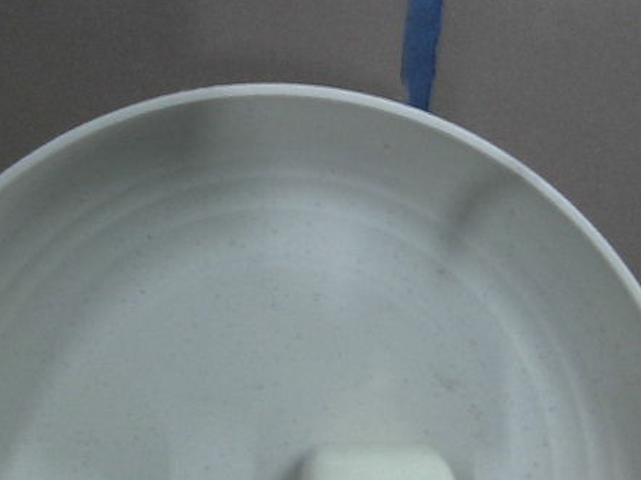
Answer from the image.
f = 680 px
the plate near (x=285, y=272) further than 240 mm from cam
Reply YES or NO. Answer 'null' if you can't see it.
NO
